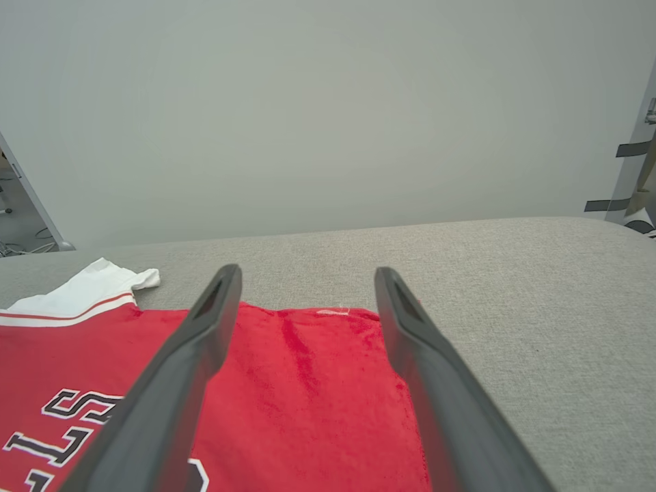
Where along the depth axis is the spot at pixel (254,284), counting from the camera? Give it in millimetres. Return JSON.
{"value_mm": 350}
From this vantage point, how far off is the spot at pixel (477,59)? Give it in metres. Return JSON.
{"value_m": 0.492}
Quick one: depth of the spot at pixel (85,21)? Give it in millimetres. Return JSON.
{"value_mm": 513}
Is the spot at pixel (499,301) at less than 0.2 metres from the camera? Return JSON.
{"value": false}
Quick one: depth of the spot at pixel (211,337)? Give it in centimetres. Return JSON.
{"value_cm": 7.8}
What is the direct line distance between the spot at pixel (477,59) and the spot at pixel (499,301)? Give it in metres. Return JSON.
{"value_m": 0.373}
